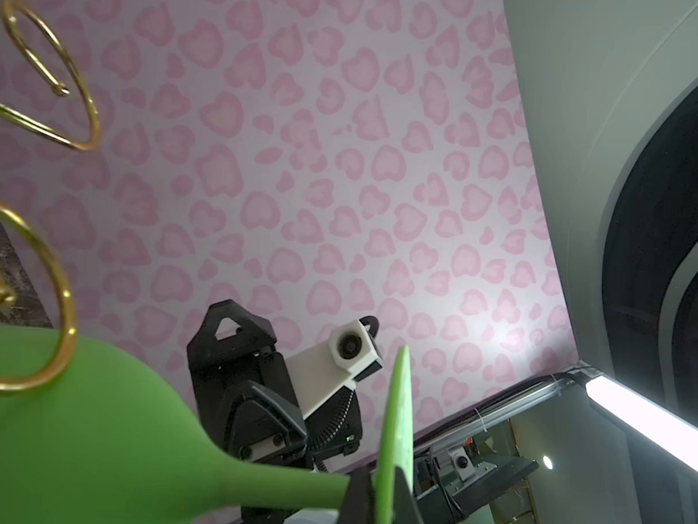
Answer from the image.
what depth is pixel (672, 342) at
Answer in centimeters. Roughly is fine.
~186 centimeters

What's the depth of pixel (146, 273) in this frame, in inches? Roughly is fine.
~28 inches

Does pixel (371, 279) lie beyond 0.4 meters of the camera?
yes

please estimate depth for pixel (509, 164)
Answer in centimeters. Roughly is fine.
~80 centimeters

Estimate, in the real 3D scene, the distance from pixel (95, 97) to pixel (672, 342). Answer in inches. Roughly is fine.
~98 inches

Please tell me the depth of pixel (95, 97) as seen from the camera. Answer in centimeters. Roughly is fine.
~67 centimeters

